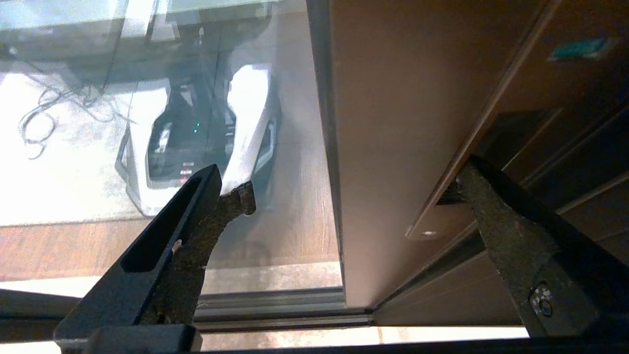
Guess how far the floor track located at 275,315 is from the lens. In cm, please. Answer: About 108.2 centimetres.
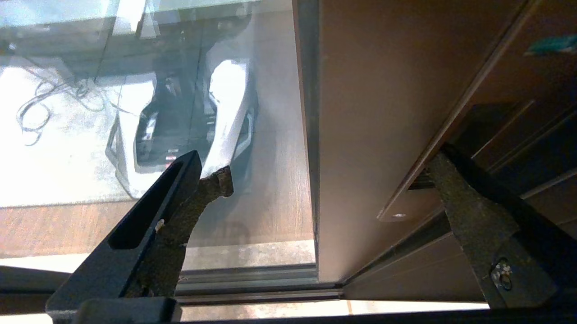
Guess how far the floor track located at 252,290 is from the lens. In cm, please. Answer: About 108.2 centimetres.
